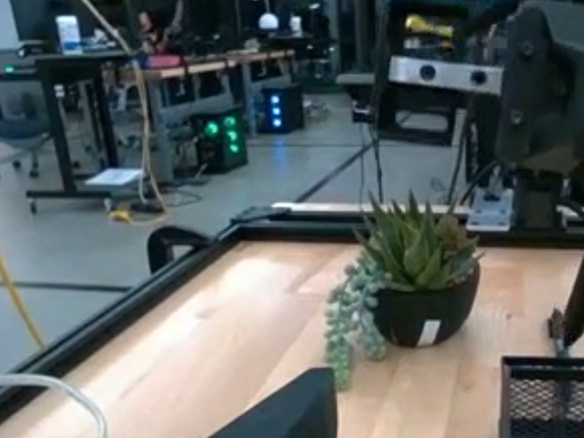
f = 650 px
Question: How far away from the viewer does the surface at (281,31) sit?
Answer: 5.45 metres

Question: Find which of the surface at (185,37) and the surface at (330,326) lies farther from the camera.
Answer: the surface at (185,37)

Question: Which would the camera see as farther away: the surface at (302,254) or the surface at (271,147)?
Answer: the surface at (271,147)

